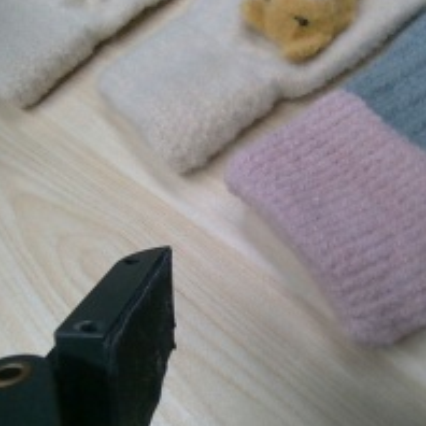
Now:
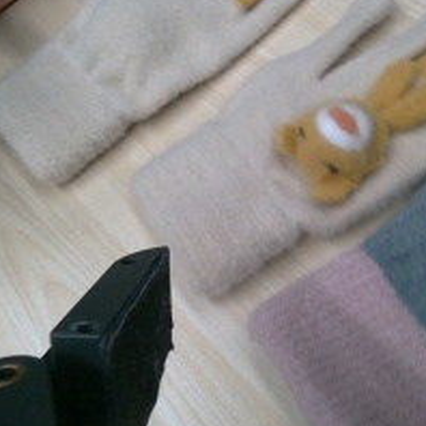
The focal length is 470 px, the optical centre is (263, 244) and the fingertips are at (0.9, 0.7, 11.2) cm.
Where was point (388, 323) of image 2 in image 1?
[377, 146]
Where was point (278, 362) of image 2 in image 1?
[260, 198]
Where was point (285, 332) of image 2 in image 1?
[264, 168]
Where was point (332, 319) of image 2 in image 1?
[315, 152]
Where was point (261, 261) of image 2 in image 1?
[236, 124]
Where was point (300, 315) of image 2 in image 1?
[279, 152]
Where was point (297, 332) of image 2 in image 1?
[278, 168]
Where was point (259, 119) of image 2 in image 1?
[224, 3]
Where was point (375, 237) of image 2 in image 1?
[354, 78]
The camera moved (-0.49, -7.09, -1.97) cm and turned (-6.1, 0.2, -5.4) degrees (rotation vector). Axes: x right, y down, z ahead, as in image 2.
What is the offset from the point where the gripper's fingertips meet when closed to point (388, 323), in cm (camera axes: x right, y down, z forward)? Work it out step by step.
In image 1: (377, 146)
Lens distortion: small
Corrected for the turn = (377, 146) rotated by (6.1, -0.2, 5.4) degrees = (390, 104)
Shift in y = 104 - 323 = -219 px
Pixels from centre = 104 - 244 = -140 px
Depth = (focal length * move down - pixels from centre * move ahead) / shift = (470 * (-7.09) - (-140) * (-1.97)) / (-219) = (-3332.3 - 275.8) / (-219) = -3608.1 / (-219) = 16.5 cm
Right of the camera = (x - centre x) * depth / focal length = (388 - 263) * 16.5 / 470 = 4.4 cm
Down from the camera = (y - centre y) * depth / focal length = (323 - 244) * 16.5 / 470 = 2.8 cm
From the fingertips = (right, down, depth) - fingertips = (4.4, 2.8, 16.5) - (0.9, 0.7, 11.2) = (3.5, 2.1, 5.3) cm
Between the fingers? no
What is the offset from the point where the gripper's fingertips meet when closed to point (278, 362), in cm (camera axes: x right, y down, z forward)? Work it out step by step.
In image 1: (260, 198)
Lens distortion: small
Corrected for the turn = (260, 198) rotated by (6.1, -0.2, 5.4) degrees = (265, 147)
Shift in y = 147 - 362 = -215 px
Pixels from centre = 147 - 244 = -97 px
Depth = (focal length * move down - pixels from centre * move ahead) / shift = (470 * (-7.09) - (-97) * (-1.97)) / (-215) = (-3332.3 - 191.09) / (-215) = -3523.39 / (-215) = 16.4 cm
Right of the camera = (x - centre x) * depth / focal length = (278 - 263) * 16.4 / 470 = 0.5 cm
Down from the camera = (y - centre y) * depth / focal length = (362 - 244) * 16.4 / 470 = 4.1 cm
From the fingertips = (right, down, depth) - fingertips = (0.5, 4.1, 16.4) - (0.9, 0.7, 11.2) = (-0.4, 3.4, 5.2) cm
Between the fingers? no
